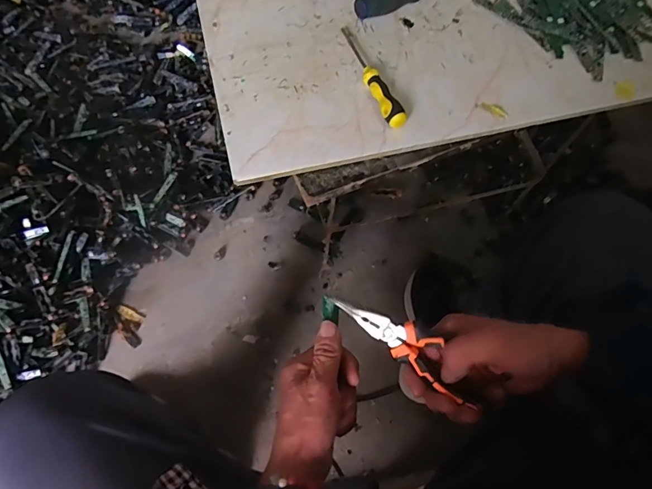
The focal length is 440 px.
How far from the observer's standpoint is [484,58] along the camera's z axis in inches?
20.78

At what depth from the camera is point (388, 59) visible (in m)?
0.522

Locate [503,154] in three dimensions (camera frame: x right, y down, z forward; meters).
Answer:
(0.373, -0.190, 0.919)

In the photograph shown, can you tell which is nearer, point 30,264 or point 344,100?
point 344,100

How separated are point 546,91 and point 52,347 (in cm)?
85.0

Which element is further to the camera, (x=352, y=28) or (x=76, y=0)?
(x=76, y=0)

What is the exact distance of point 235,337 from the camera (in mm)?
814

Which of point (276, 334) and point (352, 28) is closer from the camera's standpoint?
point (352, 28)

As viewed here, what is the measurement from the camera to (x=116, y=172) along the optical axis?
875 millimetres

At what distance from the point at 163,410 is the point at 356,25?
47.9 cm

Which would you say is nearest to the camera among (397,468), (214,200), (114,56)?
(397,468)

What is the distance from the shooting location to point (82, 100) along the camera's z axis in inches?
37.64

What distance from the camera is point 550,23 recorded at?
54.1 cm

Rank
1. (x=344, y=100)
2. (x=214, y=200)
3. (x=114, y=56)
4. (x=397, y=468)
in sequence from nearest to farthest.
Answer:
(x=344, y=100) < (x=397, y=468) < (x=214, y=200) < (x=114, y=56)

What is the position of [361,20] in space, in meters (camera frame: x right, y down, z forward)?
(0.044, -0.276, 0.539)

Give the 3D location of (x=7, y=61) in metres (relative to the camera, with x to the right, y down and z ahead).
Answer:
(-0.723, -0.416, 0.992)

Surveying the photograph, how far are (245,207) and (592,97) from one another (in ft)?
2.091

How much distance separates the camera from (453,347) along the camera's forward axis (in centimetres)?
35.3

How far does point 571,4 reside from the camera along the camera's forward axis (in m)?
0.542

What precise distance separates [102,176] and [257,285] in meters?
0.372

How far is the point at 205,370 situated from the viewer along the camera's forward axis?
790mm

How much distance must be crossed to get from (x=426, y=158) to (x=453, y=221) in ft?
1.492

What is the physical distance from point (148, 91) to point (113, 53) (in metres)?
0.151
